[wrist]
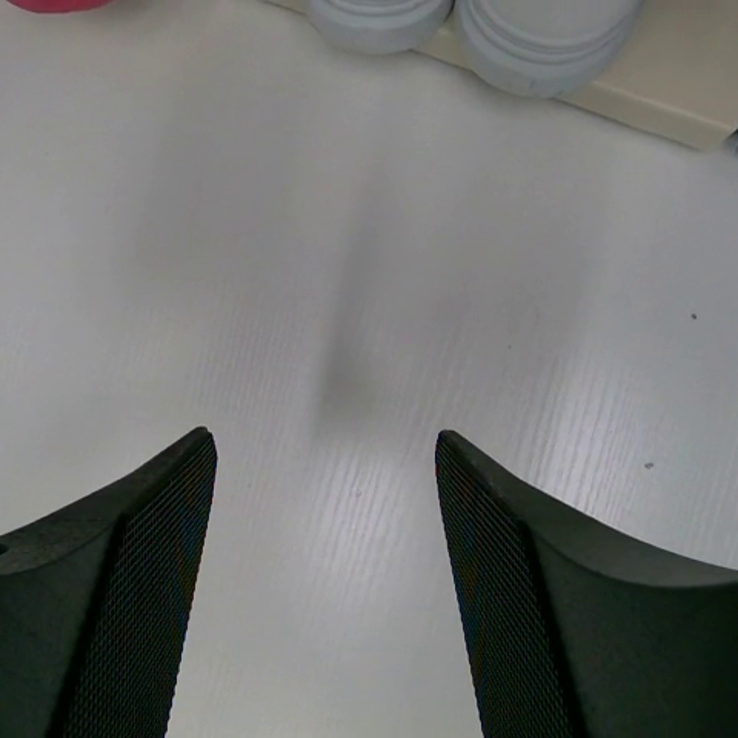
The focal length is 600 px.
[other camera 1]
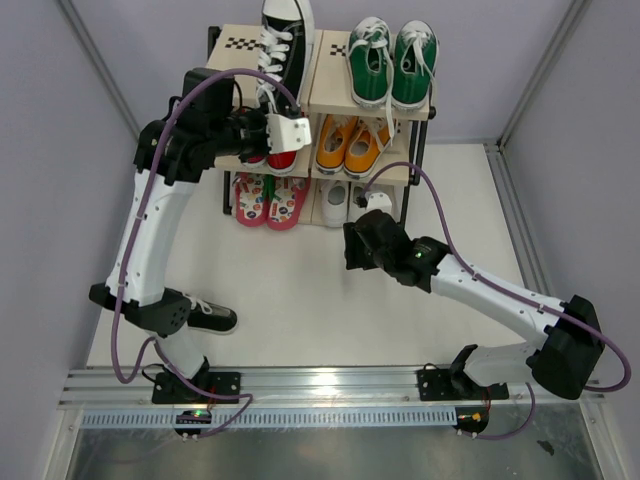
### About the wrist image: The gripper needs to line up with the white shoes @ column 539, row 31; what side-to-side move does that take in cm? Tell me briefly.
Roughly 7.7 cm right.

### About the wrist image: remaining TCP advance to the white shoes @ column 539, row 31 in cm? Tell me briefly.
About 15.1 cm, forward only.

